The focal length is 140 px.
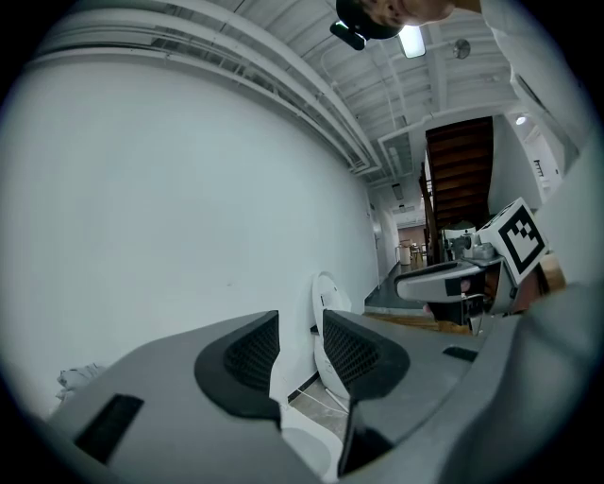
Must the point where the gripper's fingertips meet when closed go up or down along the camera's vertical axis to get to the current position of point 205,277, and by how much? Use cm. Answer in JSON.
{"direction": "down", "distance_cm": 11.6}

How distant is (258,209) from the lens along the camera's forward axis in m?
0.866

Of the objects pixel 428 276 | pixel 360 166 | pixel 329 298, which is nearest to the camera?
pixel 428 276

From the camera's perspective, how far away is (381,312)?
5.863ft

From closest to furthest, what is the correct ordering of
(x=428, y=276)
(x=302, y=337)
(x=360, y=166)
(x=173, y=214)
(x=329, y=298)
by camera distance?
(x=428, y=276)
(x=173, y=214)
(x=302, y=337)
(x=329, y=298)
(x=360, y=166)

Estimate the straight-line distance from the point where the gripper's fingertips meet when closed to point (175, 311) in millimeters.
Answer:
699

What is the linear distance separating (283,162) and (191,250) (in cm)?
95.5

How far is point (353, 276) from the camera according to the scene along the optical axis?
1763mm

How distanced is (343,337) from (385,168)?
3230 millimetres

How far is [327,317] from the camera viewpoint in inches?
3.85

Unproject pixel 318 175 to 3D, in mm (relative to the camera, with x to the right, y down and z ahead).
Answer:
(190, -727, 1478)

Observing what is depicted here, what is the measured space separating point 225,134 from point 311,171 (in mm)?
892

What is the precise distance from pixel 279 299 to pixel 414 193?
189.06 inches

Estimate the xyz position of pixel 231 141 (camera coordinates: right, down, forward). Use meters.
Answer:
(-0.451, -0.653, 0.765)

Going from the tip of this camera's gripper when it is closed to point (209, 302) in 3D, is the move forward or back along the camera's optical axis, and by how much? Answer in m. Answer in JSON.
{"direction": "forward", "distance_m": 0.472}

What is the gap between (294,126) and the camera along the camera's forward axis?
1302 millimetres

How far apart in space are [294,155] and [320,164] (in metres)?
0.446

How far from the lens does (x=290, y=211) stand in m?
1.075

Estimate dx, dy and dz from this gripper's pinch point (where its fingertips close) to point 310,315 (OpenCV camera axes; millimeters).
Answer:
(63, 538, 963)

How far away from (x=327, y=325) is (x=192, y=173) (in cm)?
86.2

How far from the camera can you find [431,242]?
264.6 cm

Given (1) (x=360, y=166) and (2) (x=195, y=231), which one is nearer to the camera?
(2) (x=195, y=231)

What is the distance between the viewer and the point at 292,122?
1282 millimetres

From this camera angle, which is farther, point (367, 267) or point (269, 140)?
point (367, 267)

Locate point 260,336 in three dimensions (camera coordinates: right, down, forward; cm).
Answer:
(-2.9, 6.6, 8.7)

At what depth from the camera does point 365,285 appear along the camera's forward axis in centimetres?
207.8

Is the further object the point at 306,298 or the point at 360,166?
the point at 360,166
